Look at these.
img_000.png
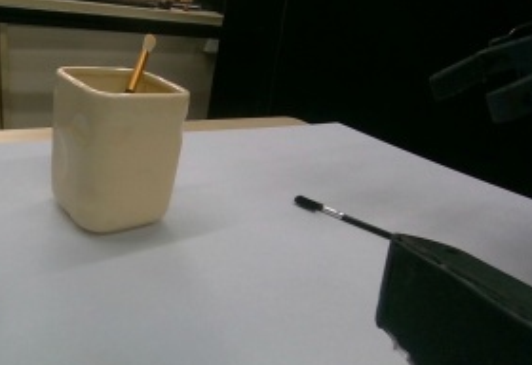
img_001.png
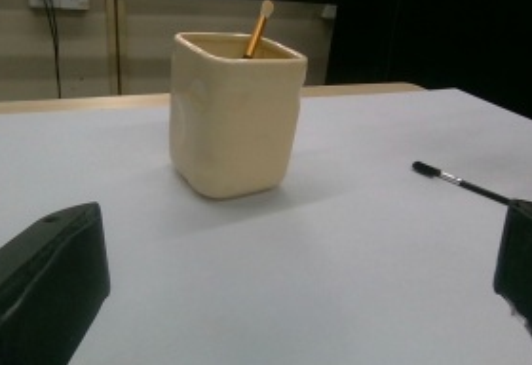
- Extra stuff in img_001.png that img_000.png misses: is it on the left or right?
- Left
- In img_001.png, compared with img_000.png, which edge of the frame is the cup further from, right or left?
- Left
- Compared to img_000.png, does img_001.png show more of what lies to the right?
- No
